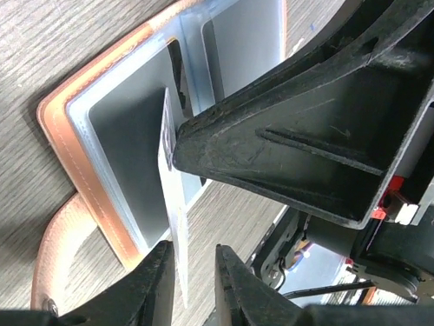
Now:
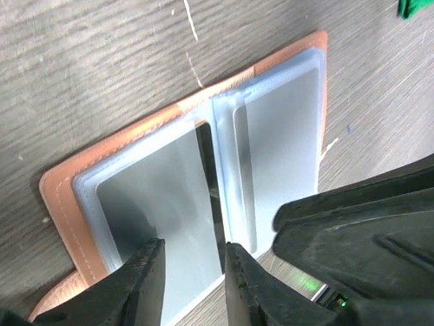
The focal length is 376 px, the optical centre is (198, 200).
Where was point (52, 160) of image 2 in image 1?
[47, 85]
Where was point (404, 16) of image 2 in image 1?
out of view
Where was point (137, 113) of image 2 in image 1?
[116, 30]
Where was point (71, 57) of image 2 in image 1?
out of view
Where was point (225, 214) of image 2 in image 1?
hidden
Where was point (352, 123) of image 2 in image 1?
[315, 21]
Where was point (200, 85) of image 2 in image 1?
out of view
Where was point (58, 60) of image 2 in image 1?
out of view
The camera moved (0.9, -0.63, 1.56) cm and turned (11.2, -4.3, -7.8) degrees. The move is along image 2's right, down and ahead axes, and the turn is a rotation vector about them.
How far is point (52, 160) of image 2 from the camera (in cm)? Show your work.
In image 1: (47, 85)
Lens distortion: small
Without the rotation = (47, 85) rotated by (-11.2, 4.3, 7.8) degrees = (95, 147)
Shift in x = 95 - 52 = 43 px
Pixels from centre = 95 - 198 = -103 px
Depth = (focal length * move right - pixels from centre * move ahead) / shift = (376 * 0.9 - (-103) * 1.56) / 43 = (338.4 - (-160.68)) / 43 = 499.08 / 43 = 11.6 cm
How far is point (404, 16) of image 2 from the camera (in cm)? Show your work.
In image 1: out of view, so can't triangulate
Depth: about 24.4 cm
